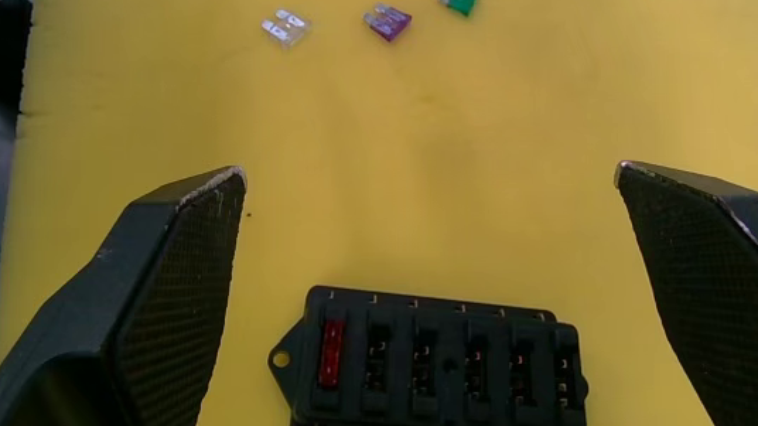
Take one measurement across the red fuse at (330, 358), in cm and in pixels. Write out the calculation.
Physical size ≈ 2.0 cm
Opposite edges: (327, 388), (335, 319)
Size in pixels = sqrt((335 - 327)^2 + (388 - 319)^2) = 69 px
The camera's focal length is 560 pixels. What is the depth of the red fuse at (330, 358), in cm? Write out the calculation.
Depth = focal length * physical size / size in pixels = 560 * 2.0 / 69 = 16.2 cm
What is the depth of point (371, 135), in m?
0.235
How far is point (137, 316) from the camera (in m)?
0.060
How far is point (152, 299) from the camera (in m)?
0.063
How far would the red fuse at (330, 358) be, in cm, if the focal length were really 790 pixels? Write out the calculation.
Depth = focal length * physical size / size in pixels = 790 * 2.0 / 69 = 22.9 cm
